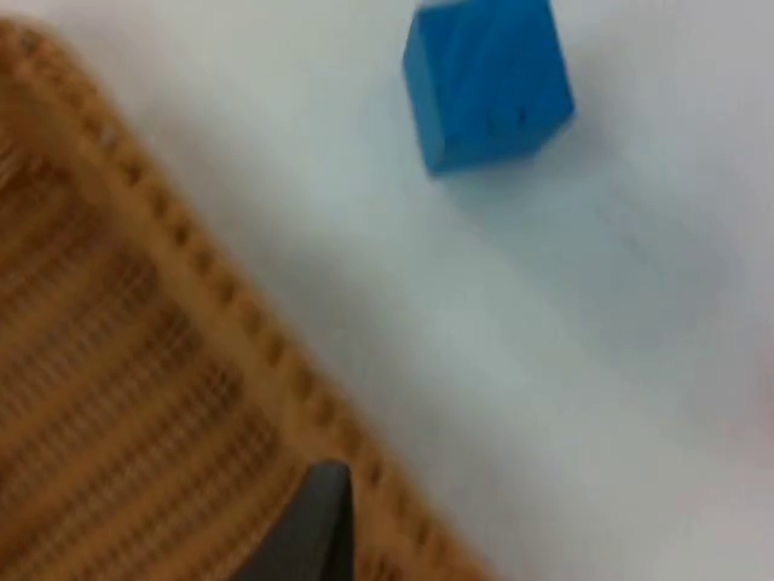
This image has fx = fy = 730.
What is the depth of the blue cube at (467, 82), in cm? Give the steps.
Physical span ~ 6.3 cm
Edge pixels: (409, 95), (564, 61)
Span in pixels = sqrt((564 - 409)**2 + (95 - 61)**2) = 159 px
Depth = focal length * physical span / span in pixels = 730 * 6.3 / 159 = 28.9 cm
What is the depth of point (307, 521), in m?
0.09
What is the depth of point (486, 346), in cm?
31.4
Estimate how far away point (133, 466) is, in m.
0.28
